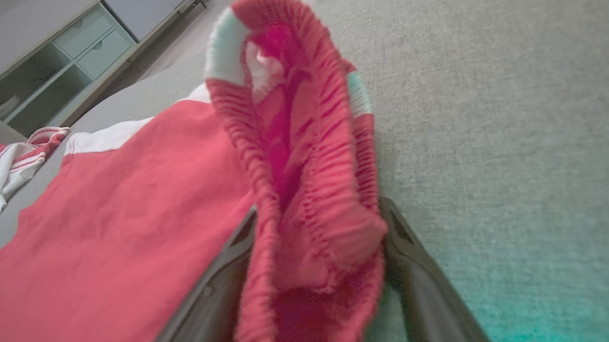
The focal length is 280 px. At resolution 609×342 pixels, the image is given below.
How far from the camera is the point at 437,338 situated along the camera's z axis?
0.06 m

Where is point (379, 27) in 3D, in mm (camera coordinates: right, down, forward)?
(48, -91, 178)

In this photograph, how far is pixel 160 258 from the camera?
12.2cm

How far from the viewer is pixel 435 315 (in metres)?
0.06

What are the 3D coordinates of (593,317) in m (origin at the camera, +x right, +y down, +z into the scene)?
(0.068, 0.035, 0.058)

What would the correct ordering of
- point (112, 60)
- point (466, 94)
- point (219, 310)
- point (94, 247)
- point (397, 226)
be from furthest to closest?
point (112, 60)
point (94, 247)
point (466, 94)
point (397, 226)
point (219, 310)

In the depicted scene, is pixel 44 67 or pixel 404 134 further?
pixel 44 67

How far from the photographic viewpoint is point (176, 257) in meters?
0.12

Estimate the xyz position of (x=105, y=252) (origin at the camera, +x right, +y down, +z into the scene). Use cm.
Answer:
(-10.3, 4.2, 14.6)

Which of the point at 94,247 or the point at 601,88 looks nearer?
the point at 601,88

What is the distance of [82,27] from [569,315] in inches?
95.65

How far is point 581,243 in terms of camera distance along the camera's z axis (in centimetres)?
6.7

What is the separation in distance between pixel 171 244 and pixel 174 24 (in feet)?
10.92

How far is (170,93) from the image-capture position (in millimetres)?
288

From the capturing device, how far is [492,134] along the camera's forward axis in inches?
3.80

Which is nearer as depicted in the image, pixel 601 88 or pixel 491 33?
pixel 601 88

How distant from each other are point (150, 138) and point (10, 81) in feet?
6.87

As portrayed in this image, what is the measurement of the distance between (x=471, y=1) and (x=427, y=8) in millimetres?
24

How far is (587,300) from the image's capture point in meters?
0.06

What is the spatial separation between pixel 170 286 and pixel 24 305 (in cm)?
11.8

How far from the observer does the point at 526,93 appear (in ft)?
0.33

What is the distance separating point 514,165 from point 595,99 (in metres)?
0.04

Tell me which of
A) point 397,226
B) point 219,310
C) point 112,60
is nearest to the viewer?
point 219,310
